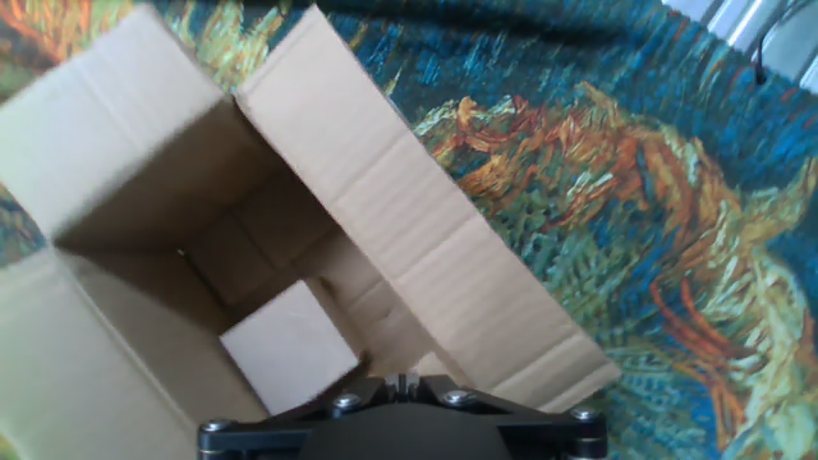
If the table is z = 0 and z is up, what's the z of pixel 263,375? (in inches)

2.5

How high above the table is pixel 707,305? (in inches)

0.0

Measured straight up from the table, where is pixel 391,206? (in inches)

6.3

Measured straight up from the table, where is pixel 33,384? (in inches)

5.9

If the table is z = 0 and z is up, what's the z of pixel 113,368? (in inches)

5.7

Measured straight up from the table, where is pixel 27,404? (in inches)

6.0

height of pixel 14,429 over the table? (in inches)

6.1

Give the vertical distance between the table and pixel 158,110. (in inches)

5.7

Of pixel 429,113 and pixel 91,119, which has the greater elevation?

pixel 91,119

